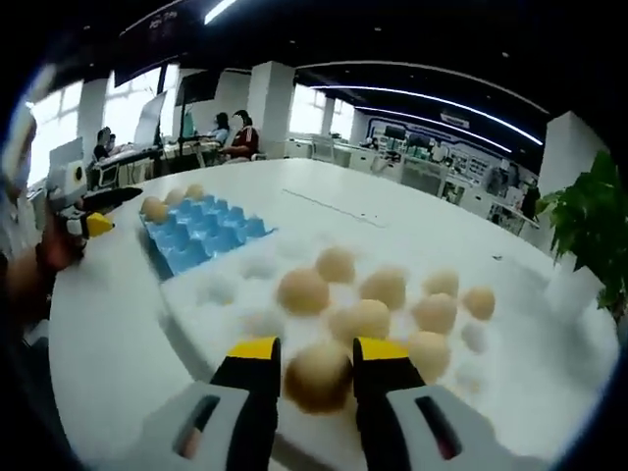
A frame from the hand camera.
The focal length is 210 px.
In this image, is the surface at (268, 260) over 30 cm away from the camera?
A) Yes B) No
B
Depth of the surface at (258, 296) from the viewer?
A) 15.8 cm B) 24.3 cm C) 57.7 cm D) 37.4 cm
A
Quick one: the surface at (351, 331) or the surface at (427, 141), which is farther out from the camera?
A) the surface at (351, 331) B) the surface at (427, 141)
B
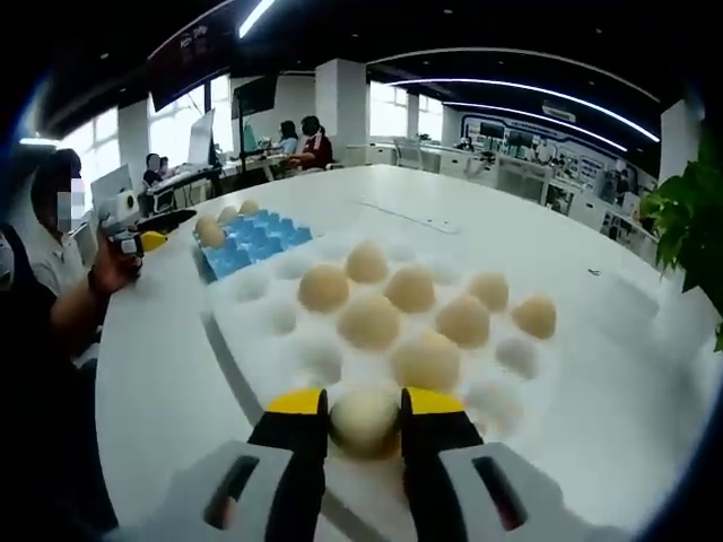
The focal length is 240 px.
In this image, is the surface at (258, 90) over 84 cm away from the camera?
A) No B) Yes
B
Depth of the surface at (247, 124) from the viewer?
A) 333.9 cm B) 153.3 cm C) 226.2 cm
B
Quick one: the surface at (454, 261) or the surface at (259, 178), which is farther out from the camera?
A) the surface at (454, 261) B) the surface at (259, 178)
B
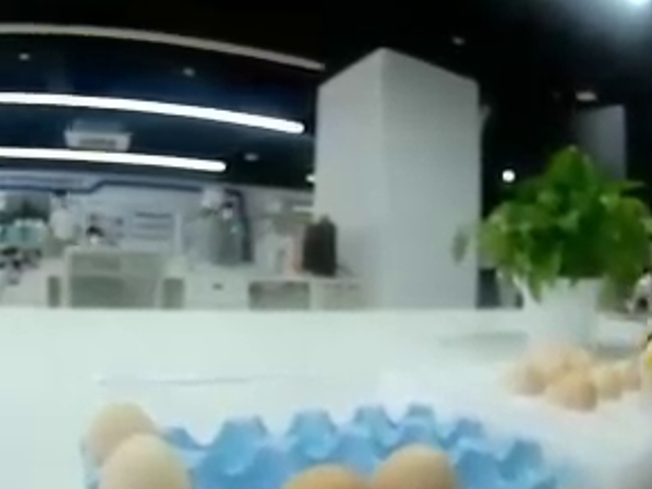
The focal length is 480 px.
In this image, is the surface at (355, 456) over 10 cm away from the camera?
A) No B) Yes
B
Depth of the surface at (380, 161) from the viewer?
A) 563.6 cm B) 352.5 cm
B
Quick one: the surface at (206, 172) or the surface at (445, 176), which is farther out from the camera?
A) the surface at (206, 172) B) the surface at (445, 176)
A
